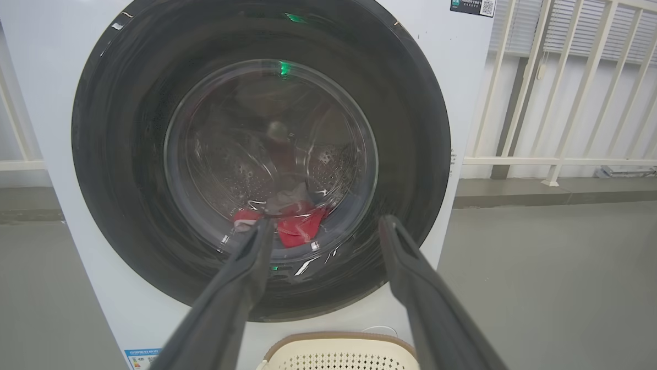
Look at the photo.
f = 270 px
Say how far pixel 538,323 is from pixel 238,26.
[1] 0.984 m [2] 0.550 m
1
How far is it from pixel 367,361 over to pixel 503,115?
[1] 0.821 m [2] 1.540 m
2
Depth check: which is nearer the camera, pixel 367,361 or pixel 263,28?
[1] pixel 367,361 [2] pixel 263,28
2
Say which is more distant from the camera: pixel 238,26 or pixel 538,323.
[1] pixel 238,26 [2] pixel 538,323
2
